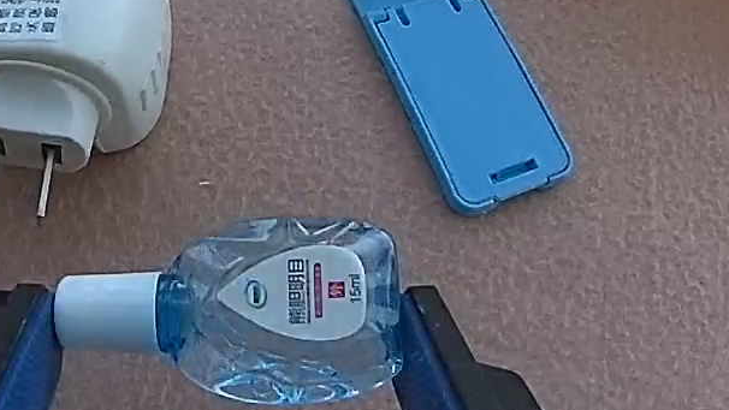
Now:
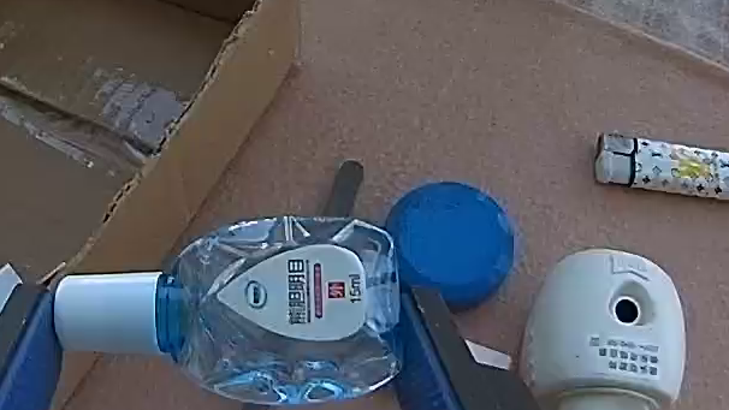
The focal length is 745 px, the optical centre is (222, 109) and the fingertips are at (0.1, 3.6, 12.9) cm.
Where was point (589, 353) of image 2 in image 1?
out of view
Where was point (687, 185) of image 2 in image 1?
out of view
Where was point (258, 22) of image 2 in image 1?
out of view
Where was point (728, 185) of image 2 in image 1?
out of view
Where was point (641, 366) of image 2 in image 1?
[30, 23]
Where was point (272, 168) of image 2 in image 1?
out of view
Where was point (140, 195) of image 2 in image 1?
out of view
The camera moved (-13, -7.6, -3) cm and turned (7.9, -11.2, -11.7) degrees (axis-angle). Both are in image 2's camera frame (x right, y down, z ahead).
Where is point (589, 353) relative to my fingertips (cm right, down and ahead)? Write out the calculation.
Same point in image 1: out of view, so can't triangulate
Depth by eye ≈ 18.9 cm
Right of the camera ≈ 10.6 cm
Down from the camera ≈ 7.1 cm
From the fingertips = (right, down, depth) − fingertips = (10.6, 7.1, 18.9) − (0.1, 3.6, 12.9) = (10.5, 3.5, 6.0) cm
Between the fingers? no
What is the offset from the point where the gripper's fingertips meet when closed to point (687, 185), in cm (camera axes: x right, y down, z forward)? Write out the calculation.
Same point in image 1: out of view, so can't triangulate
Depth by eye ≈ 26.5 cm
Right of the camera ≈ 19.3 cm
Down from the camera ≈ 3.2 cm
From the fingertips = (right, down, depth) − fingertips = (19.3, 3.2, 26.5) − (0.1, 3.6, 12.9) = (19.2, -0.4, 13.6) cm
Between the fingers? no
